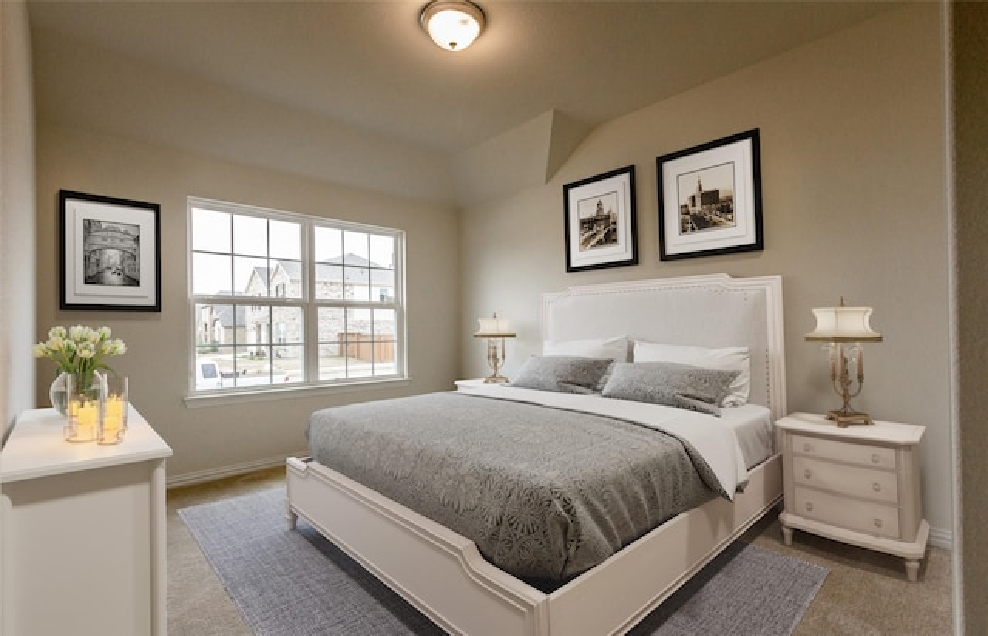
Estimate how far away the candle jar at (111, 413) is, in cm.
156.0
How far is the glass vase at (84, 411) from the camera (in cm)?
155.7
